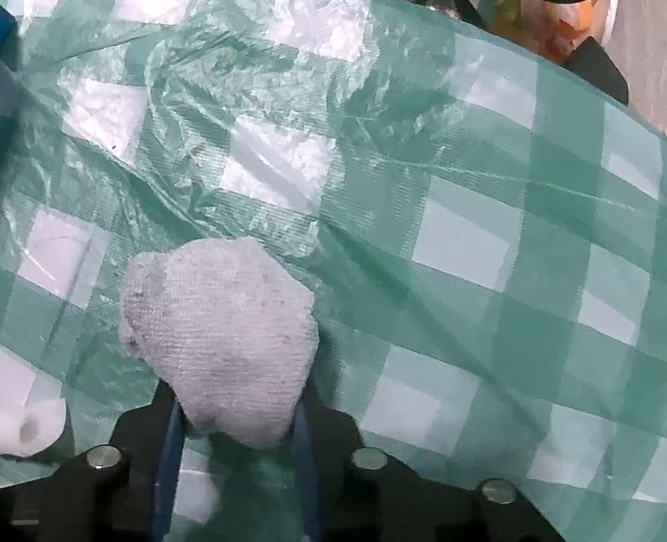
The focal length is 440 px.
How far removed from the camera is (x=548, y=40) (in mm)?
562

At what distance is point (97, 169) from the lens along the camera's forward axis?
0.14 metres

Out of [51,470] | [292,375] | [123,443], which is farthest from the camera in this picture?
[51,470]

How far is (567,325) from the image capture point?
0.472ft

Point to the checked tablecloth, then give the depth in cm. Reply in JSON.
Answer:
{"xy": [502, 249], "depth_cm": 14.4}

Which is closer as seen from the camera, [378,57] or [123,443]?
[123,443]

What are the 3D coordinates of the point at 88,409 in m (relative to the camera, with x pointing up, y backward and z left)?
(-0.052, -0.134, 0.086)

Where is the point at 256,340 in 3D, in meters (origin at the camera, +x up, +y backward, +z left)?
(-0.017, -0.105, 0.018)

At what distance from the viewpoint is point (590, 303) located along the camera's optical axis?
0.475 ft

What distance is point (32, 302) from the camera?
13.6cm

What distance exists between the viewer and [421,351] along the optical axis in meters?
0.14

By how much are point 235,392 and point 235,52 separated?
11.7 centimetres

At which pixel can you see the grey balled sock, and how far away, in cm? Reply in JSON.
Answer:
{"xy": [226, 334], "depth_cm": 10.3}

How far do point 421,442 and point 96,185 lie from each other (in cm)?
14.6

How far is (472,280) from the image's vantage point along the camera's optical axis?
14.3cm

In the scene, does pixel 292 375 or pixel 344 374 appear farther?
pixel 344 374

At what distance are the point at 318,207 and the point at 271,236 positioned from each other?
0.02 metres

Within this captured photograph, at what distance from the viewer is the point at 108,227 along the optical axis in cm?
13.8

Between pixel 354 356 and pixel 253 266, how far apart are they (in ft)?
0.16
